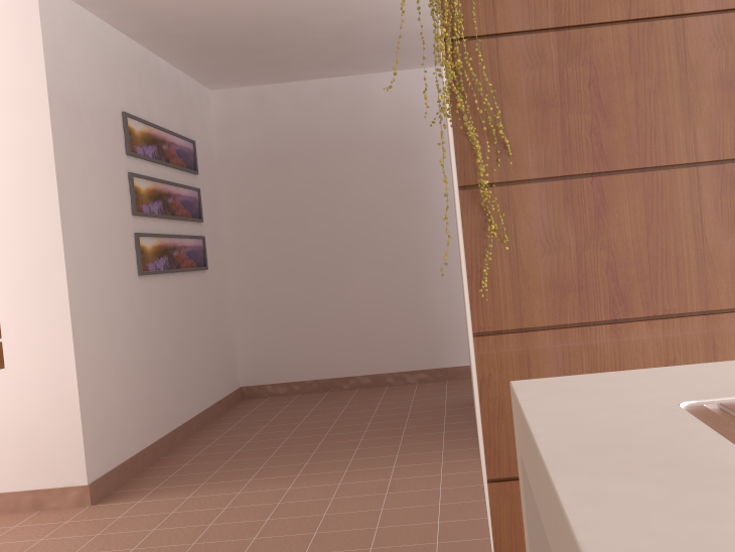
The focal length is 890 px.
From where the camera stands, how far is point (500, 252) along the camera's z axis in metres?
2.40

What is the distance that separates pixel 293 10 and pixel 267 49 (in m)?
0.92

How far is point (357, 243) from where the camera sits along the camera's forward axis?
7.18 m

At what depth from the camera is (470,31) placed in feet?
7.84

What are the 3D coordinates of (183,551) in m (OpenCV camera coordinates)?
(-0.69, 1.04, 3.44)

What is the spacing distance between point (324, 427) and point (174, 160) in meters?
2.06

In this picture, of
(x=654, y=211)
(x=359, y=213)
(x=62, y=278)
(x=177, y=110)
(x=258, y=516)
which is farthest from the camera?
(x=359, y=213)

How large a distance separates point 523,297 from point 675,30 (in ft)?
2.70

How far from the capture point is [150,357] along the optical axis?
532 centimetres

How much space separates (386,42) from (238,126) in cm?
166

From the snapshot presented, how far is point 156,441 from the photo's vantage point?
5258 mm

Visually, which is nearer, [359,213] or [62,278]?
[62,278]

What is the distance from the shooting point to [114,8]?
4.86 m

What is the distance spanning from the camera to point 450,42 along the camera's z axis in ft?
7.60

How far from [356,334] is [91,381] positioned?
3.01 m

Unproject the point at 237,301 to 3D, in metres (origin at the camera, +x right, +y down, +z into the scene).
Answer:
(-1.05, 0.21, 7.29)

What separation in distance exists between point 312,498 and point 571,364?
194 centimetres

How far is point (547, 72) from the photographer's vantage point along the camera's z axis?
93.4 inches

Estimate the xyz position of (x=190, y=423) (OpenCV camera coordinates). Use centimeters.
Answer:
(-115, 96, 592)

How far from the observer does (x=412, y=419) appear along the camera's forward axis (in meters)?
5.60

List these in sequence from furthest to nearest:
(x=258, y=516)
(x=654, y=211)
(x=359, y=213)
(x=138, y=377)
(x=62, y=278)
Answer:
1. (x=359, y=213)
2. (x=138, y=377)
3. (x=62, y=278)
4. (x=258, y=516)
5. (x=654, y=211)

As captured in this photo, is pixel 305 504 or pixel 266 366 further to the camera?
pixel 266 366

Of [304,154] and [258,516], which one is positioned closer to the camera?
[258,516]
